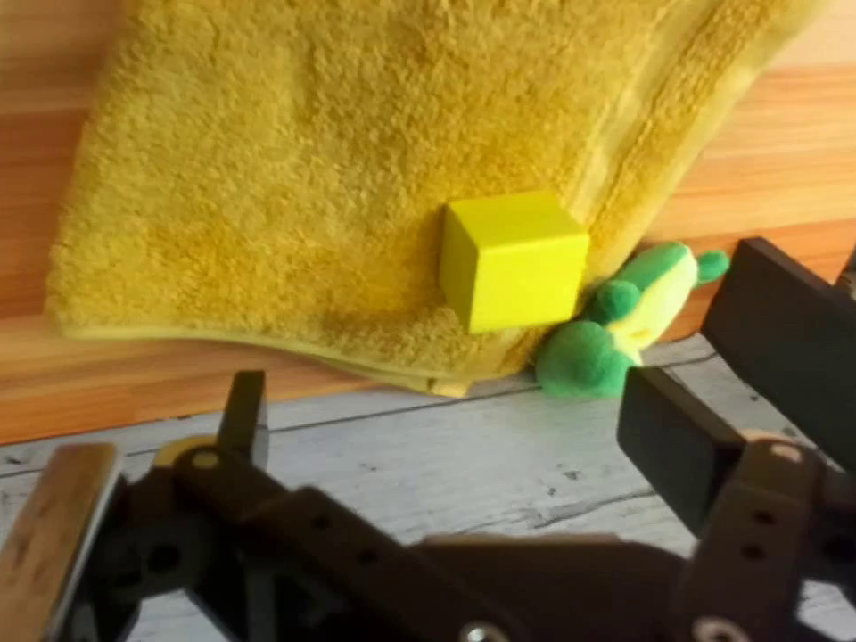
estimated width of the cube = 4.0cm
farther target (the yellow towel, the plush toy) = the plush toy
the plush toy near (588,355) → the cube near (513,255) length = 6.4cm
